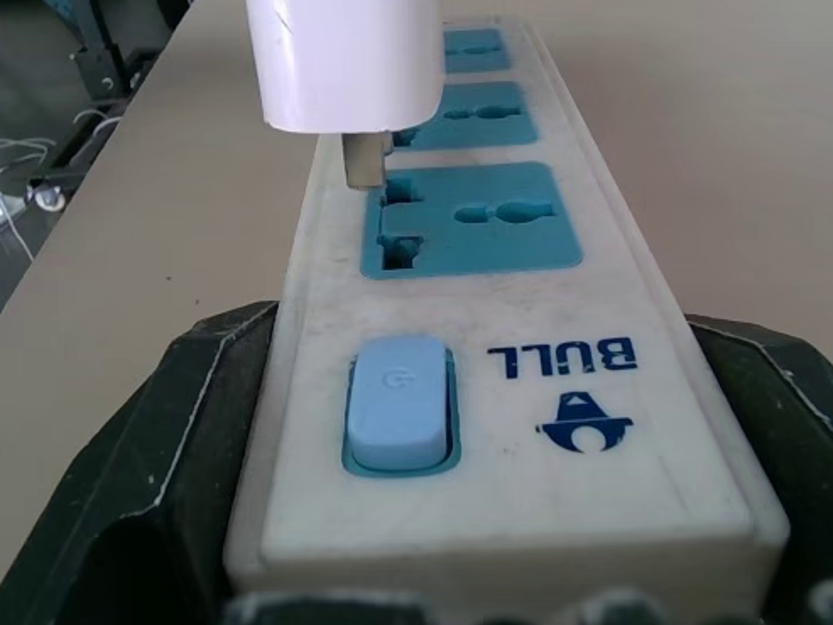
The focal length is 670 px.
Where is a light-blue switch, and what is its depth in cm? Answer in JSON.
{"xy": [397, 411], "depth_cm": 7.2}
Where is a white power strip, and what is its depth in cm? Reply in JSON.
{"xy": [551, 516], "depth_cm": 6.5}
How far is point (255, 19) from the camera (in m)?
0.082
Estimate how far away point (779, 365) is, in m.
0.072
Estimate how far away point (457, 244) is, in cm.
10.2
